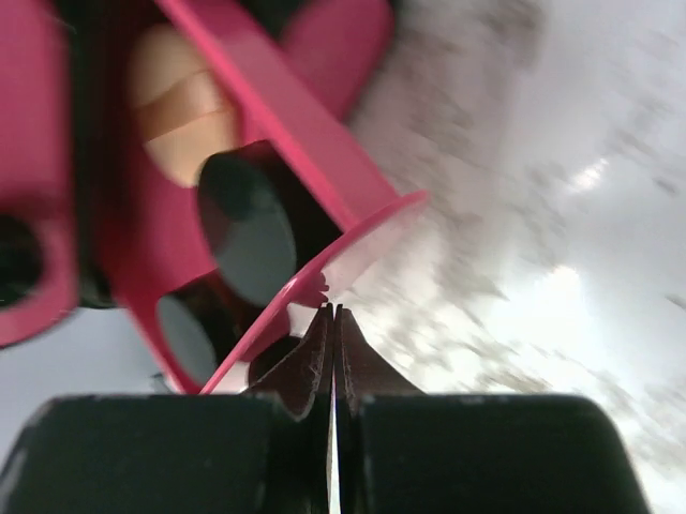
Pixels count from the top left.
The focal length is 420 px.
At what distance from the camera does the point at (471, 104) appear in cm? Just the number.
16.2
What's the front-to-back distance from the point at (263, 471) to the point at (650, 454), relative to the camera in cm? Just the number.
12.0
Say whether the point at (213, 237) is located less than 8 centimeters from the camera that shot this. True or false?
false
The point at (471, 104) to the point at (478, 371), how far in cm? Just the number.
12.0
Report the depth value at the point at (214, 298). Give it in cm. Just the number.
17.4
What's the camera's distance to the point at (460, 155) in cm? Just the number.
17.2
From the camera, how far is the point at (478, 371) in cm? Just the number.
19.8
